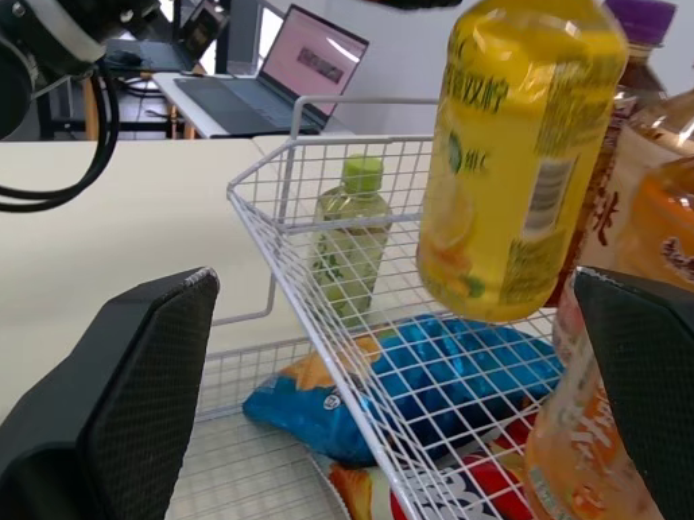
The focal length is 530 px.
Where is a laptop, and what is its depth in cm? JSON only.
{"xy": [316, 57], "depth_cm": 110.4}
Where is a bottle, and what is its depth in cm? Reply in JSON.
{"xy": [537, 51], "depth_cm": 16.3}
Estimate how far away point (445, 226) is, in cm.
20.2
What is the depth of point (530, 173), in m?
0.177
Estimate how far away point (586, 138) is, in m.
0.173
